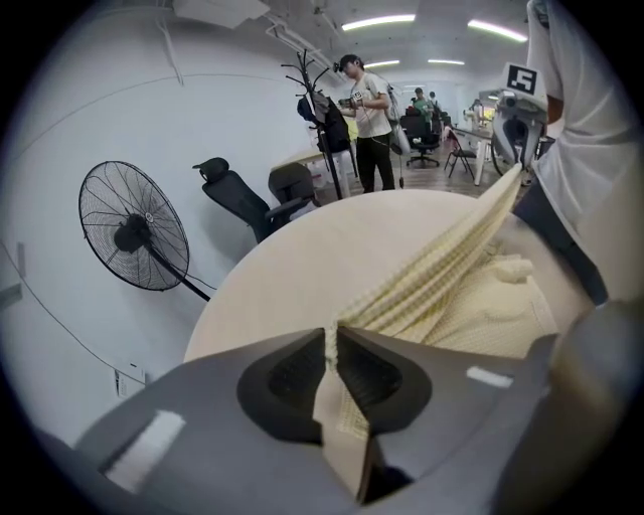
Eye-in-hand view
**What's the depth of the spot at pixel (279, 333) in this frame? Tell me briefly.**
The camera is separated from the spot at pixel (279, 333) by 24.9cm.

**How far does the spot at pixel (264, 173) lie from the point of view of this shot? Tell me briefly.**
The distance from the camera to the spot at pixel (264, 173) is 166.4cm.

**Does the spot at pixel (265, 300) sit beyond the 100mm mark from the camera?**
yes

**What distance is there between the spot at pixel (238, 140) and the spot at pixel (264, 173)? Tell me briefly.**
As the crow flies, the spot at pixel (238, 140) to the spot at pixel (264, 173) is 49.2cm.

